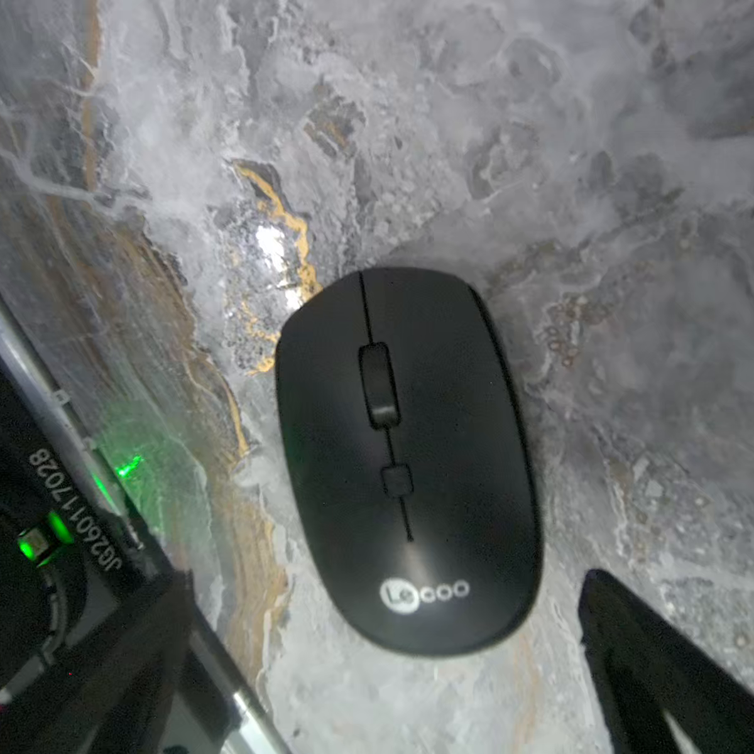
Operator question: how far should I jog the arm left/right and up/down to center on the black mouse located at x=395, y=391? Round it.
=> Right by 0 cm, up by 4 cm
